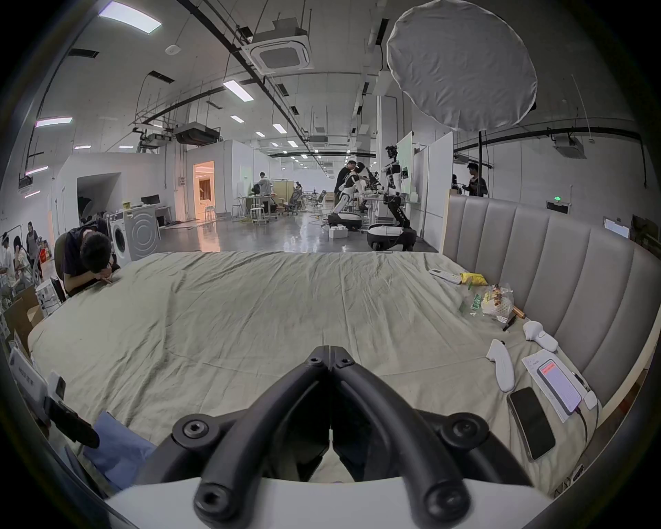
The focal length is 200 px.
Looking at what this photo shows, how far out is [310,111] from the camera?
19.717 feet

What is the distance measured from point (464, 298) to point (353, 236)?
3.256m

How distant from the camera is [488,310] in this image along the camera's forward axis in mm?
459

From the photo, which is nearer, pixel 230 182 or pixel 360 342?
pixel 360 342

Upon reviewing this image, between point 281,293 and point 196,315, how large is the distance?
27.6 centimetres

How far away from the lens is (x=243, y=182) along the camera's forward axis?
6424 mm

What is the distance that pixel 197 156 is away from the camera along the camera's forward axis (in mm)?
5617

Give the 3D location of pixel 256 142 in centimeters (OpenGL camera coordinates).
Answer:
(-295.0, 488.3, -648.5)

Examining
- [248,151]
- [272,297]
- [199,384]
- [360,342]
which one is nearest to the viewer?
[199,384]

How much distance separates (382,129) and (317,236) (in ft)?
13.555

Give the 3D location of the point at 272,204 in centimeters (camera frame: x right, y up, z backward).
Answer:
(-194.8, 204.5, -619.4)

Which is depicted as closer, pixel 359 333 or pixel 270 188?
pixel 359 333

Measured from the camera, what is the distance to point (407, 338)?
41.7 cm

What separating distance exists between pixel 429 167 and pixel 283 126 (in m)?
5.976

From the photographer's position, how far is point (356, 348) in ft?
1.302

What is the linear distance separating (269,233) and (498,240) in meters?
4.115

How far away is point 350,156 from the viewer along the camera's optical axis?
6430 mm

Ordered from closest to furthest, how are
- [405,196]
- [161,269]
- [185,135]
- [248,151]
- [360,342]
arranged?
[360,342] → [161,269] → [405,196] → [185,135] → [248,151]

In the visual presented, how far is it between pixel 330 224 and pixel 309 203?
9.901ft

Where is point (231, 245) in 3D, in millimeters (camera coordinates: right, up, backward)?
(-1824, 359, -3304)

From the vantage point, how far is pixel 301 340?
0.415 meters

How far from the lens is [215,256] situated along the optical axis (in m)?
0.943

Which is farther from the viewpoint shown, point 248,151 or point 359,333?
point 248,151
